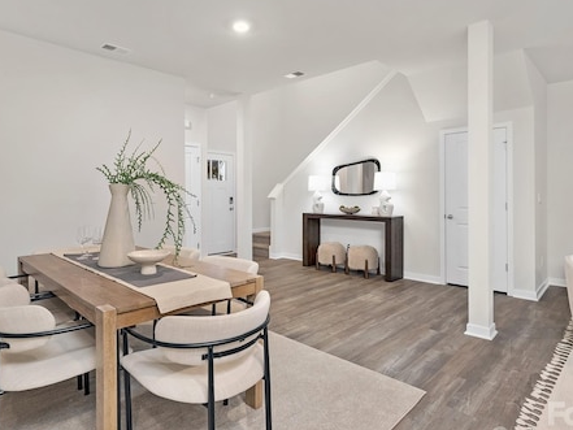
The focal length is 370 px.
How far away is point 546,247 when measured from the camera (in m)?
4.94

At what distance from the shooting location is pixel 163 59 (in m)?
3.79

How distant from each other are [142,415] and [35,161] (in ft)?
8.24

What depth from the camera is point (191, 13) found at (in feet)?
9.34

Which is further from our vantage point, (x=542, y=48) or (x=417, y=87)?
(x=417, y=87)

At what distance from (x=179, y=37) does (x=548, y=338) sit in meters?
4.08

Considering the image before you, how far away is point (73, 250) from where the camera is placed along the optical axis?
2751mm

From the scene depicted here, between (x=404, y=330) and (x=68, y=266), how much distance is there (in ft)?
8.84

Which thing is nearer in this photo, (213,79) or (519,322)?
(519,322)

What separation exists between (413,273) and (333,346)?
8.82ft

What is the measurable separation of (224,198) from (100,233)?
360 cm

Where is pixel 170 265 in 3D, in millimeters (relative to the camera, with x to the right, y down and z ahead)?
(-738, 319, 2330)

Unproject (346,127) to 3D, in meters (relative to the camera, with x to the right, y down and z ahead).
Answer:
(0.92, -1.37, 5.81)

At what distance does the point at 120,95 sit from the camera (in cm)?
383

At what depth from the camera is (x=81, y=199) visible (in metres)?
3.56

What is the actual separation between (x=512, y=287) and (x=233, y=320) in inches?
164

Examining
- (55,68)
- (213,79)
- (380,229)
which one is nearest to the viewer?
(55,68)

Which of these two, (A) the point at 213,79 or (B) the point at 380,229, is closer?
(A) the point at 213,79

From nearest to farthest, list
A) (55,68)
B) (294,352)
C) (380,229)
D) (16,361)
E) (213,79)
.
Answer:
(16,361), (294,352), (55,68), (213,79), (380,229)

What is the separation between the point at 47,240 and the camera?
3352mm

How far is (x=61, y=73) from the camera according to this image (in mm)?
3378

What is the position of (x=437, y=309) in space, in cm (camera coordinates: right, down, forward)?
(152, 96, 391)

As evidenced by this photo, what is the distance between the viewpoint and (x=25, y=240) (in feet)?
10.6
